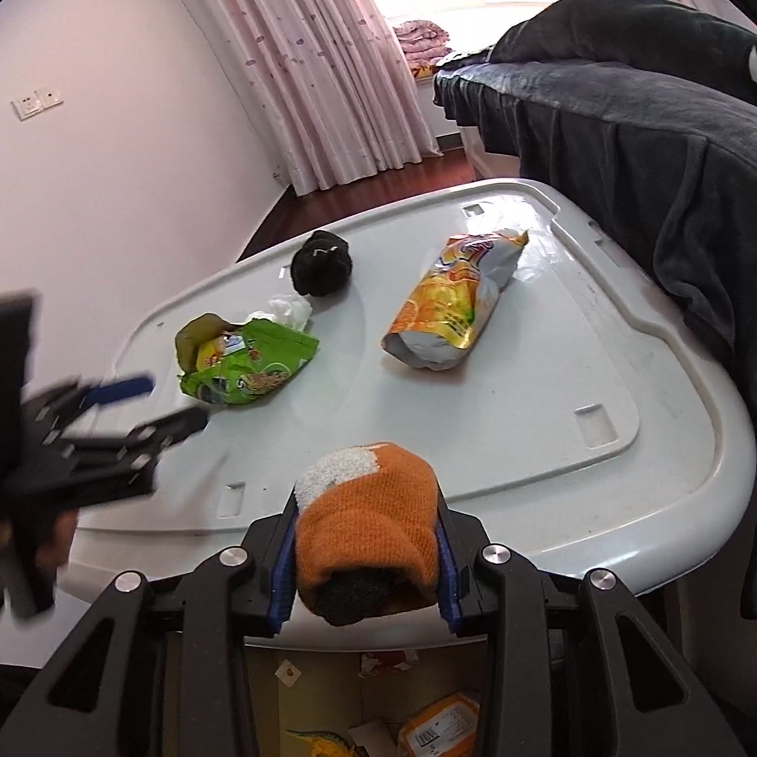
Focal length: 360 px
1. Give your best guess for how wide the orange snack bag at column 452, row 305 is.
About 0.053 meters across.
2. How far away from the viewer does the white crumpled tissue sit?
About 0.296 meters.
3. Please report the distance between the lens and the green snack bag at column 246, row 369.
0.257 meters.
4. Which is further off, the black sock ball or the white plastic lid?
the black sock ball
